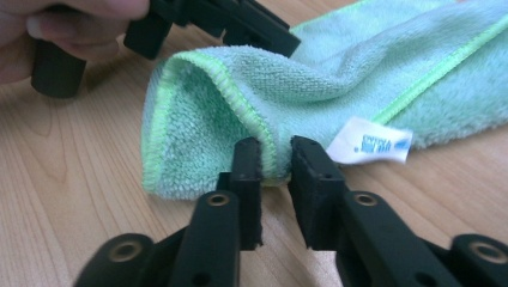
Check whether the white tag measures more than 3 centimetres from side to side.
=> No.
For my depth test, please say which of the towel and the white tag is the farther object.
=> The towel.
